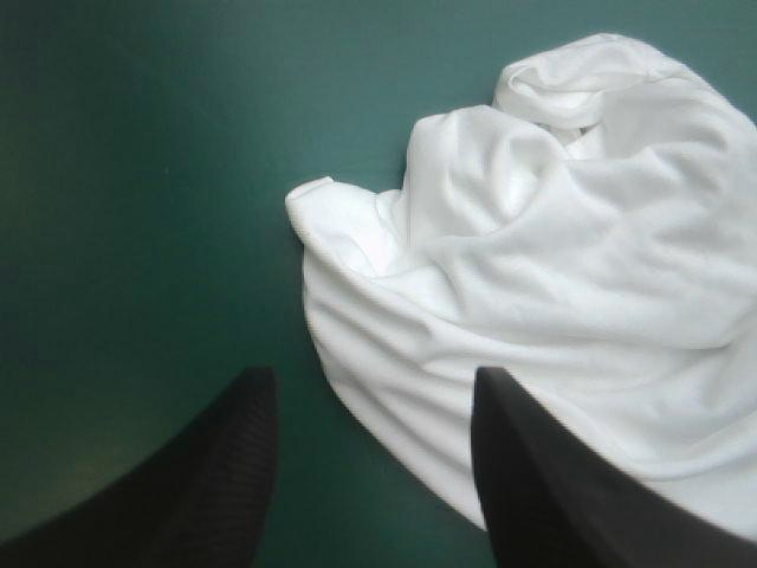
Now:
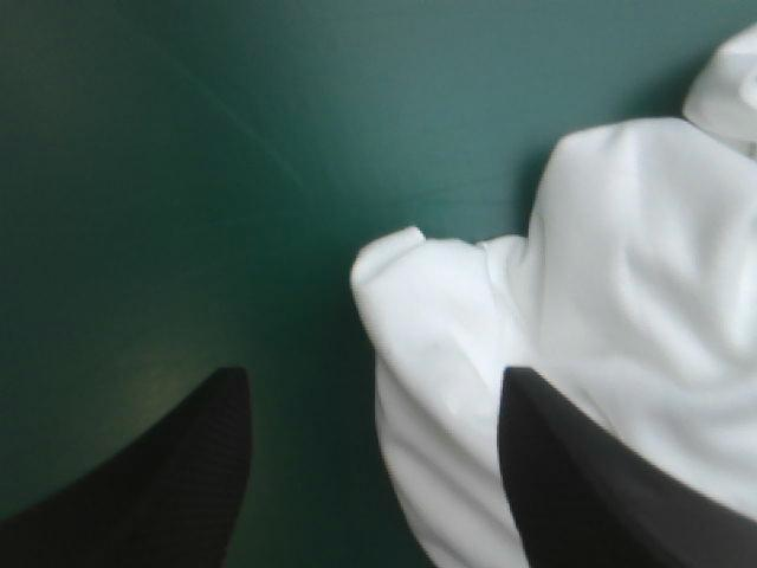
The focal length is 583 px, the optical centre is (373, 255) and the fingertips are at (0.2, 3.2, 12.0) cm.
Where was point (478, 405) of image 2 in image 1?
[366, 271]
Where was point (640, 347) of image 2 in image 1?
[457, 225]
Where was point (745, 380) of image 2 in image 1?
[510, 227]
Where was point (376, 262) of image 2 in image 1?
[301, 190]
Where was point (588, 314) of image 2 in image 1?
[434, 219]
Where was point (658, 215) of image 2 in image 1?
[465, 150]
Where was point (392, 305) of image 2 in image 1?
[311, 212]
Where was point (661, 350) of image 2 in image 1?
[467, 221]
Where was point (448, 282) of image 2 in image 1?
[348, 205]
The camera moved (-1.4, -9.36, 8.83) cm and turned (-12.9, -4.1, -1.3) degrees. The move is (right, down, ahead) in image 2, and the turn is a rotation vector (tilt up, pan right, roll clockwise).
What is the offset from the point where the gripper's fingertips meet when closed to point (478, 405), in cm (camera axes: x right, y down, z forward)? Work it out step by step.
Match in image 1: (366, 271)
Lens distortion: small
With the camera's turn undone = (366, 271) rotated by (12.9, 4.1, 1.3) degrees = (409, 138)
Shift in y = 138 - 405 = -267 px
Pixels from centre = 138 - 255 = -117 px
Depth = (focal length * move down - pixels from centre * move ahead) / shift = (583 * (-9.36) - (-117) * 8.83) / (-267) = (-5456.88 - (-1033.11)) / (-267) = -4423.77 / (-267) = 16.6 cm
Right of the camera = (x - centre x) * depth / focal length = (478 - 373) * 16.6 / 583 = 3.0 cm
Down from the camera = (y - centre y) * depth / focal length = (405 - 255) * 16.6 / 583 = 4.3 cm
From the fingertips = (right, down, depth) - fingertips = (3.0, 4.3, 16.6) - (0.2, 3.2, 12.0) = (2.8, 1.1, 4.6) cm
Is that point where the fingertips would close? no
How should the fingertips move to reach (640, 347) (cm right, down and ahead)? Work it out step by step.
Match in image 1: (457, 225)
Lens distortion: small
With the camera's turn undone = (457, 225) rotated by (12.9, 4.1, 1.3) degrees = (507, 91)
Shift in y = 91 - 347 = -256 px
Pixels from centre = 91 - 255 = -164 px
Depth = (focal length * move down - pixels from centre * move ahead) / shift = (583 * (-9.36) - (-164) * 8.83) / (-256) = (-5456.88 - (-1448.12)) / (-256) = -4008.76 / (-256) = 15.7 cm
Right of the camera = (x - centre x) * depth / focal length = (640 - 373) * 15.7 / 583 = 7.2 cm
Down from the camera = (y - centre y) * depth / focal length = (347 - 255) * 15.7 / 583 = 2.5 cm
From the fingertips = (right, down, depth) - fingertips = (7.2, 2.5, 15.7) - (0.2, 3.2, 12.0) = (7.0, -0.7, 3.7) cm
Is that point where the fingertips would close? no
